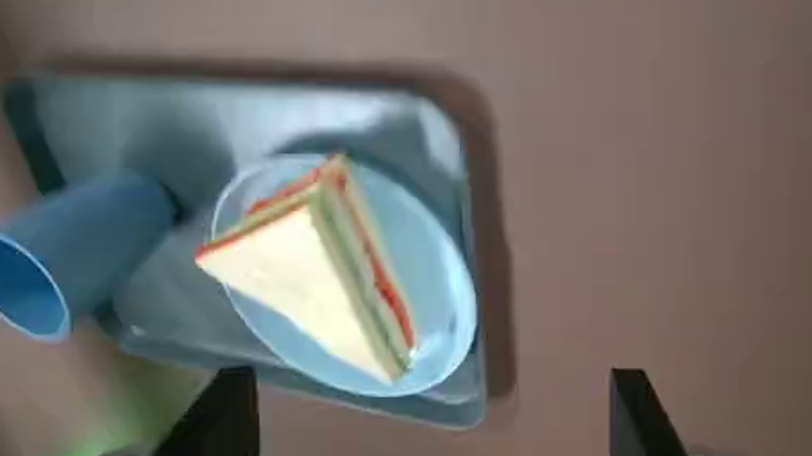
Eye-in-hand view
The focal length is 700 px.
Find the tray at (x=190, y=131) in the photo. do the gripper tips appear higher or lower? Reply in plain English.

In the photo, the gripper tips appear lower than the tray at (x=190, y=131).

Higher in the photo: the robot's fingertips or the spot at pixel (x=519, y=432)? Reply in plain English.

The robot's fingertips are higher in the photo.

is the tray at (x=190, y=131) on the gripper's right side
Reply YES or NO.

NO

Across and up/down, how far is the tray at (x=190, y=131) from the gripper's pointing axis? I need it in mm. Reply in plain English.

In the gripper's own frame, pointing the fingers straight at the tray at (x=190, y=131) calls for a shift of 180 millimeters left and 27 millimeters up.

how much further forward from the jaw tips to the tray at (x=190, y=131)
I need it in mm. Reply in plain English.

Along the gripper's pointing direction, the tray at (x=190, y=131) lies ahead of the fingertips by 301 millimeters.

